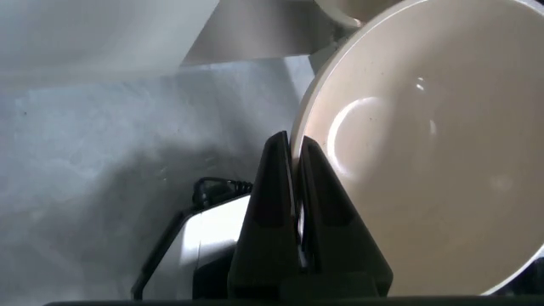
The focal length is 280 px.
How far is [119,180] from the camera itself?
66.8 centimetres

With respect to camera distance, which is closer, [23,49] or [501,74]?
[501,74]

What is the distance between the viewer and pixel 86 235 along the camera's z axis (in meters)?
0.646

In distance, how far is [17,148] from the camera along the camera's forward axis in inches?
22.41

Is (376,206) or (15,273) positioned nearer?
(376,206)

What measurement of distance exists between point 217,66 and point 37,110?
41.4cm

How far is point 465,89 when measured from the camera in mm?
148

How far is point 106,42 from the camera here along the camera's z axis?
12.76 inches

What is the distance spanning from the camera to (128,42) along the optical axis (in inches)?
13.48

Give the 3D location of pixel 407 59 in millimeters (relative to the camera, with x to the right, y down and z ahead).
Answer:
(71, -50, 141)

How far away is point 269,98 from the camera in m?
0.823

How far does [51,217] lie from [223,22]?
0.579m

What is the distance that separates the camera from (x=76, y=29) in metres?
0.276

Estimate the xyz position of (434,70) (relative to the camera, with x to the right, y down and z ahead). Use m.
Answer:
(0.089, -0.046, 0.146)

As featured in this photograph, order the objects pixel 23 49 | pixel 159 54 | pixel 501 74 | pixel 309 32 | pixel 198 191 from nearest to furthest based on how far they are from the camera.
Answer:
1. pixel 501 74
2. pixel 23 49
3. pixel 159 54
4. pixel 198 191
5. pixel 309 32

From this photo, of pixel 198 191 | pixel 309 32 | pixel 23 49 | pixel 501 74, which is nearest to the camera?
pixel 501 74

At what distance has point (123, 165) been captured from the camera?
67.0 cm

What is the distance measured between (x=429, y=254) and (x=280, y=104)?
72.3 centimetres

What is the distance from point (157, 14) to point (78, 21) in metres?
0.075

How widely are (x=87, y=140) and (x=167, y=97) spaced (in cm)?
20.8

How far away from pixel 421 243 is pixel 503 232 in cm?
4.0

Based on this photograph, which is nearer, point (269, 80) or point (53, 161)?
point (53, 161)

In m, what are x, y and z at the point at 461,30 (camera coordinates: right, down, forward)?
(0.089, -0.059, 0.127)
